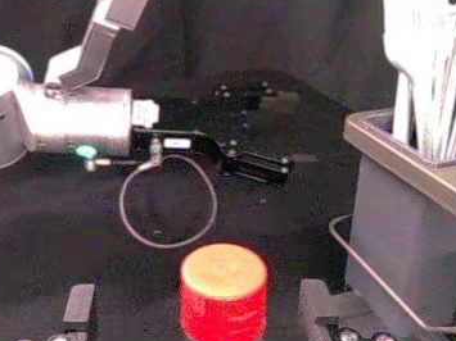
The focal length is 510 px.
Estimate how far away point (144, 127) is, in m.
0.410
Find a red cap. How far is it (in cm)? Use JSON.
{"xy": [222, 310], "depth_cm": 15.9}
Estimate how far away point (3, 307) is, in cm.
39.3
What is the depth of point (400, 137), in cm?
30.2
